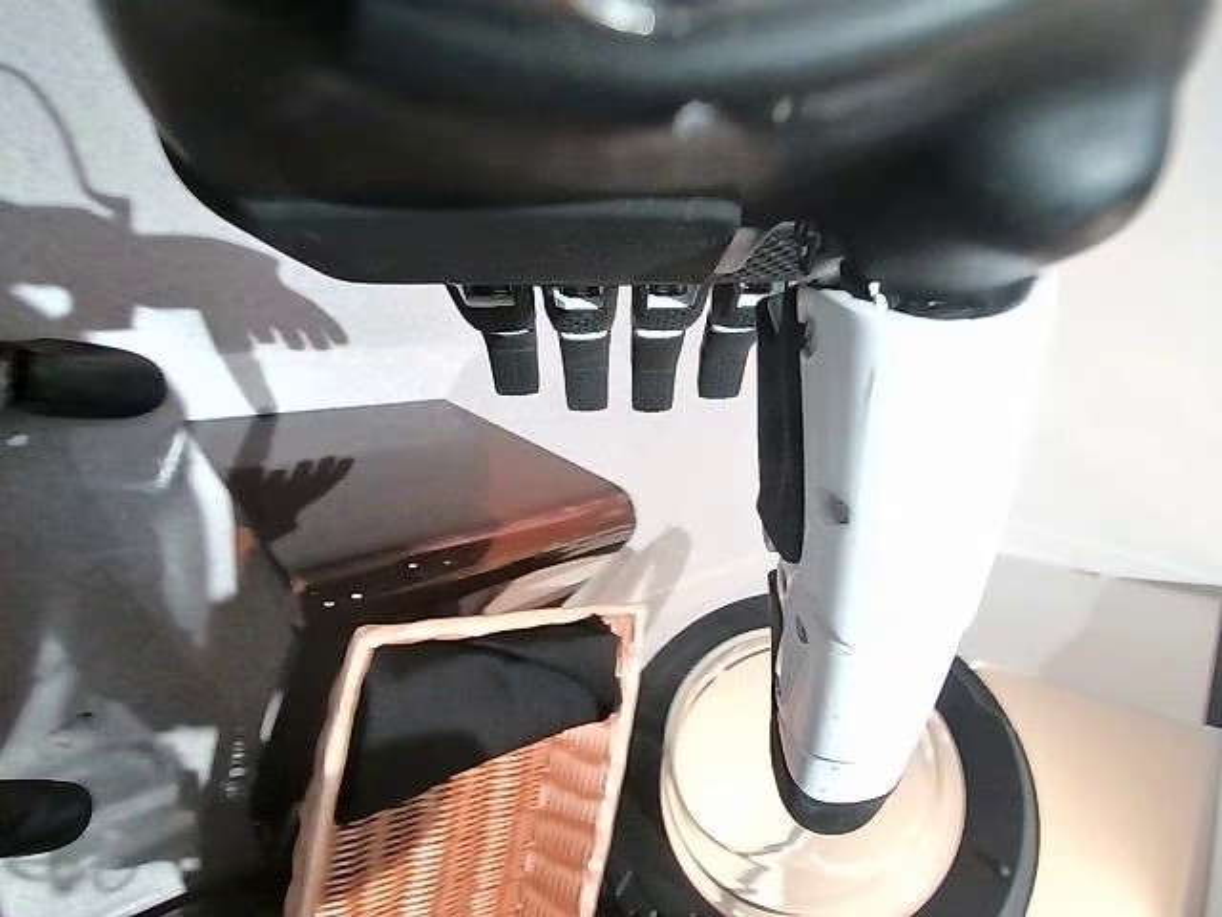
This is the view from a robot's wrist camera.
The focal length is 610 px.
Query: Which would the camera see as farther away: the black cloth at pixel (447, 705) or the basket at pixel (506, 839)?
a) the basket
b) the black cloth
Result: a)
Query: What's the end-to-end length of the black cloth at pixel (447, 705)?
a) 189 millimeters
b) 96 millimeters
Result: a)
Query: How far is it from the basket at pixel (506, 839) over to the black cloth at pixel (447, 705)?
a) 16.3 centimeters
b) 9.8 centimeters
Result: a)
